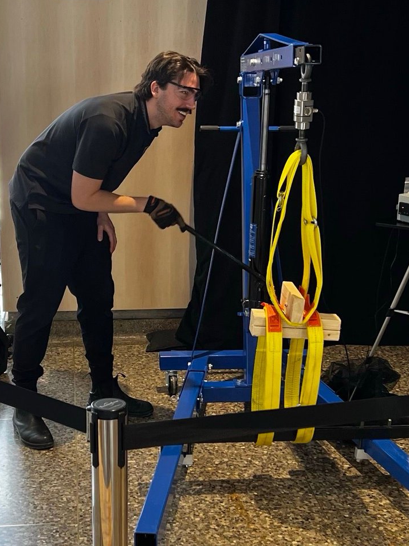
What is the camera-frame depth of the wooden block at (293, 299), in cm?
231.2
